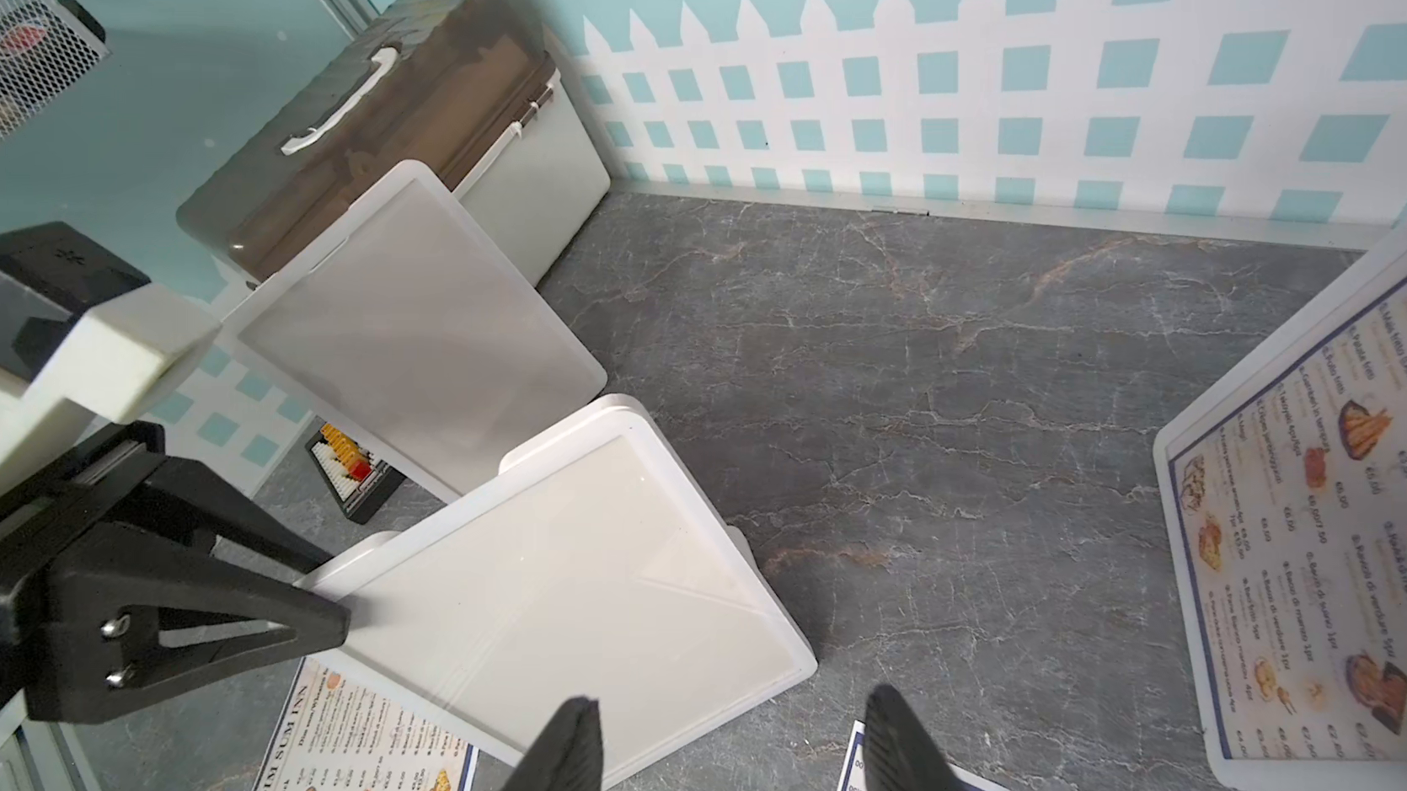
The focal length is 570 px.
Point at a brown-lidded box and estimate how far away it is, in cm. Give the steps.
Pixel: (447, 68)
Opposite edges: (242, 268), (512, 10)
Size in the image = √((512 − 242)² + (268 − 10)²) = 373 px
True size ≈ 31.2 cm
Distance = focal length × true size / size in the image = 570 × 31.2 / 373 = 47.7 cm
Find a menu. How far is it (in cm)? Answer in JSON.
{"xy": [1363, 493], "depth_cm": 20.2}
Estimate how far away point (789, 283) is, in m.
0.51
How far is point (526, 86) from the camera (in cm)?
54.9
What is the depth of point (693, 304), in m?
0.54
